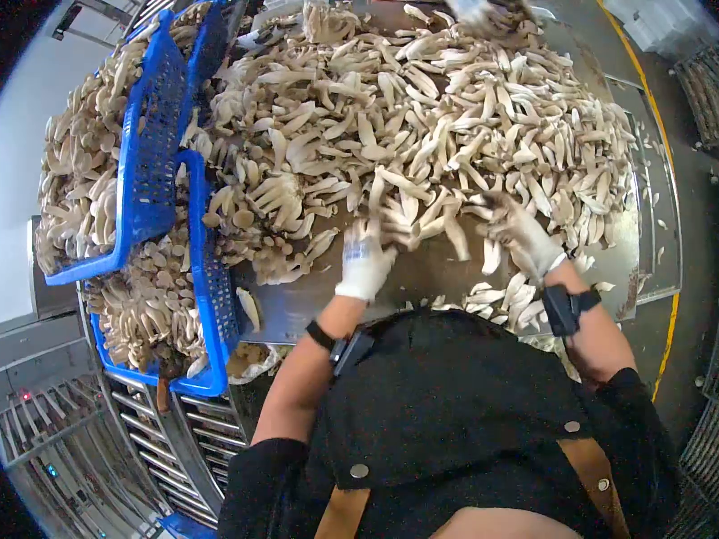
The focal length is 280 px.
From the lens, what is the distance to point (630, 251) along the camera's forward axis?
0.42 m

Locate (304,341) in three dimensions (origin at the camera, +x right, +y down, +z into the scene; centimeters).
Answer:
(-8.0, 10.2, 38.0)

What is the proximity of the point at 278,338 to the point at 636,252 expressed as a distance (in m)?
0.92

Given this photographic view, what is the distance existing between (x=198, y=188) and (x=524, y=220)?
1.773 ft

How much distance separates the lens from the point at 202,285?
419 millimetres

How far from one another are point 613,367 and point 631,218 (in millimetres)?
445

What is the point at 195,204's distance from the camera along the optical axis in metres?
0.42

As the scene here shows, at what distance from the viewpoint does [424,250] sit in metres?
0.53

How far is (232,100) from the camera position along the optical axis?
0.44 meters

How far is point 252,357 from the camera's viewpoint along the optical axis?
46.90 inches

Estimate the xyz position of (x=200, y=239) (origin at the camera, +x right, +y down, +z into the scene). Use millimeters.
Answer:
(-278, -53, 422)

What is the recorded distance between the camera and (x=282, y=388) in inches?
12.60

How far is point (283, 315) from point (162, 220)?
0.33 metres

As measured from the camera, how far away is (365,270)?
433mm

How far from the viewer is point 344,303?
42.3 cm

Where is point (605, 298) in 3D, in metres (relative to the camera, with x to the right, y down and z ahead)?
(0.561, 0.063, 0.444)
